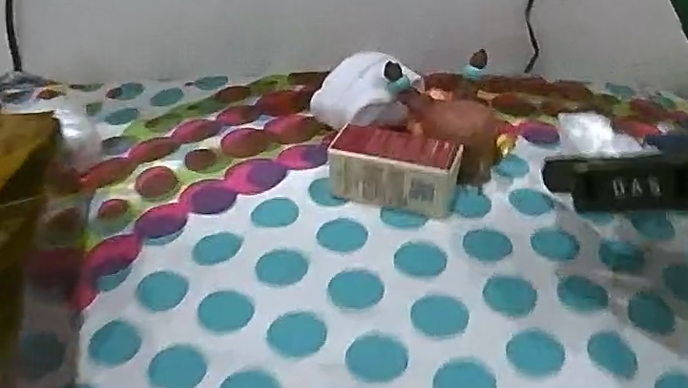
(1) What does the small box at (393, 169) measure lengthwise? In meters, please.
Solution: 0.064 meters
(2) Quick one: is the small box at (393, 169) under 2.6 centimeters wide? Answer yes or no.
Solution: no
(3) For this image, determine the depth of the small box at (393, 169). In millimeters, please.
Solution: 279 millimeters
